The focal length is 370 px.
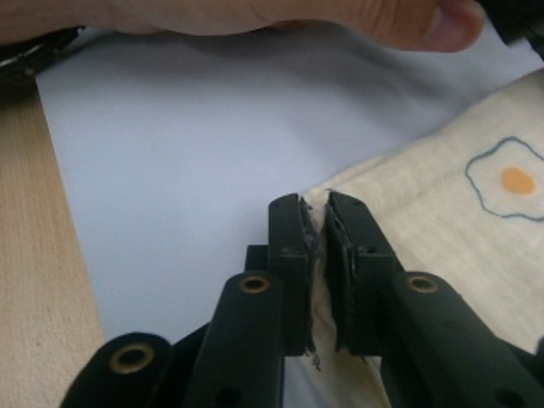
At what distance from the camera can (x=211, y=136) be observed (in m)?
0.140

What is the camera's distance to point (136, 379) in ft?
0.171

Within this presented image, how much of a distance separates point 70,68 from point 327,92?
0.109 meters

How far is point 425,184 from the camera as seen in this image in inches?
4.39

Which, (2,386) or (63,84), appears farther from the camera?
(63,84)

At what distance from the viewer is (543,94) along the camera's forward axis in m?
0.120

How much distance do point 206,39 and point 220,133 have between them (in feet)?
0.168

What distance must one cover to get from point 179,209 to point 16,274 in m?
0.066

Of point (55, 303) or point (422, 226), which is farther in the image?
point (55, 303)

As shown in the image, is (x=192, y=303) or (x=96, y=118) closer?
(x=192, y=303)

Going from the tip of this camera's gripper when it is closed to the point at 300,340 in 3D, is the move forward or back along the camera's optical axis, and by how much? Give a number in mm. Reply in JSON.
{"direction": "back", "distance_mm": 33}

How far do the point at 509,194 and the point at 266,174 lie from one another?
7.7 centimetres

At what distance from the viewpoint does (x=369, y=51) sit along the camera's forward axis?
0.155 metres

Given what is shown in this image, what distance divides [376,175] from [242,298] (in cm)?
6.3

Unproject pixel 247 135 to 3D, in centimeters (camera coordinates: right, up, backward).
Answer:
(-0.9, 2.6, -14.1)

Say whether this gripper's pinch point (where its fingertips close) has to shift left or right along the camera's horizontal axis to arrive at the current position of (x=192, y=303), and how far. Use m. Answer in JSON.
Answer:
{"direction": "left", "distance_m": 0.036}

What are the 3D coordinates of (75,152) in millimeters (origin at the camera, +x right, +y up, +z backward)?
(-73, 19, -140)

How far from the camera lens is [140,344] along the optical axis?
0.059m

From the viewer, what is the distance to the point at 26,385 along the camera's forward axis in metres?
0.119

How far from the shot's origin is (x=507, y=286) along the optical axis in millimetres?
93

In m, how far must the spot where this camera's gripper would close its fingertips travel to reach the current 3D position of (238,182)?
0.033

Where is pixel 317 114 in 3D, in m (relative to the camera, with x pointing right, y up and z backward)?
(0.018, 0.035, -0.144)

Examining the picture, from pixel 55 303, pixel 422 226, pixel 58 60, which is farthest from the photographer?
pixel 58 60

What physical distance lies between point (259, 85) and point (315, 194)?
64 millimetres

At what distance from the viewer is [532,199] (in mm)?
103

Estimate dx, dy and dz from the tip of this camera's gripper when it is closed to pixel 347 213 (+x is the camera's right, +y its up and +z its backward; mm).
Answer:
(7, 4, 22)

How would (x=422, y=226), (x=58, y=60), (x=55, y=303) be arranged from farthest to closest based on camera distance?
(x=58, y=60) > (x=55, y=303) > (x=422, y=226)
